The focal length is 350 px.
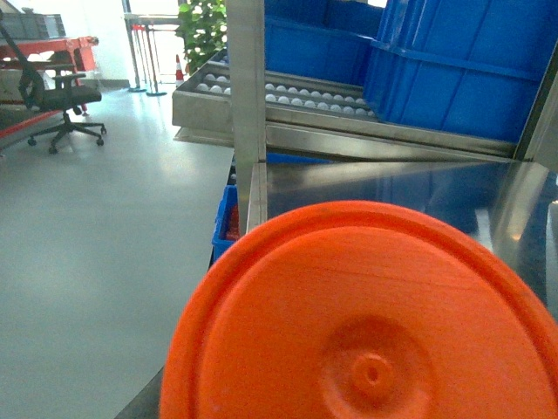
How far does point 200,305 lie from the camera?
0.252ft

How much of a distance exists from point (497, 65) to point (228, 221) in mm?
836

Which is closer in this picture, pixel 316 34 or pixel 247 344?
pixel 247 344

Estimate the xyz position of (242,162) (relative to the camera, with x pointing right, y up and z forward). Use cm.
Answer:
(-9.1, 11.1, 73.3)

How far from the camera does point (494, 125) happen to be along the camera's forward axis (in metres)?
0.825

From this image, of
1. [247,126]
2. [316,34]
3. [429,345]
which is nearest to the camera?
[429,345]

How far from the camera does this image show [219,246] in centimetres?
99.2

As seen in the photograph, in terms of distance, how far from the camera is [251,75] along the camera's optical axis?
0.644m

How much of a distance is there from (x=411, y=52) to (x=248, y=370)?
0.809 meters

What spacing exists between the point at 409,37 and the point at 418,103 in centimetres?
14.3

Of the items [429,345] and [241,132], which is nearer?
[429,345]

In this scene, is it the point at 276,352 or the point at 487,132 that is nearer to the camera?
the point at 276,352

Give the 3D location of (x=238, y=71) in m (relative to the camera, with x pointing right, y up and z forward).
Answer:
(-0.087, 0.265, 0.638)

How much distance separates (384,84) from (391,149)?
0.212 meters

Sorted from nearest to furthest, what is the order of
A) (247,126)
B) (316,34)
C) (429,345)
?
(429,345), (247,126), (316,34)

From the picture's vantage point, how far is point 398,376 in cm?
7.1

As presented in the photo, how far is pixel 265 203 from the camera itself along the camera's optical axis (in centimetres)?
58.4

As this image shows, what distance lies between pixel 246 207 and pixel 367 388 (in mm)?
723

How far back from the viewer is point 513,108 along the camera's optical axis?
2.628 ft

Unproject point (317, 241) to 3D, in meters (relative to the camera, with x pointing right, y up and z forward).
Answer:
(0.007, -0.006, 0.080)

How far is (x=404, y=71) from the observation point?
763 mm

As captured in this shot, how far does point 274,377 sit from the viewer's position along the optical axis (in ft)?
0.233

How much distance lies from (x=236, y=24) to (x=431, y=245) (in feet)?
2.054
